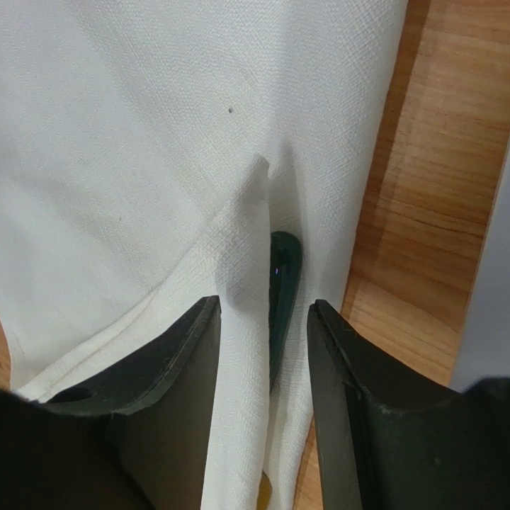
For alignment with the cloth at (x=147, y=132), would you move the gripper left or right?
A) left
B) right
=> A)
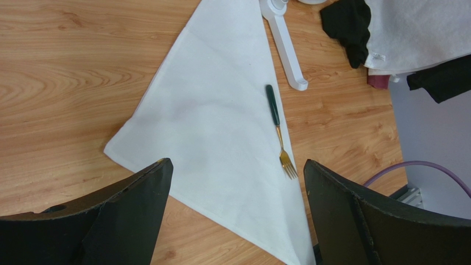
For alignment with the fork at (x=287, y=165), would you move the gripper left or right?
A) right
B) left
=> A)
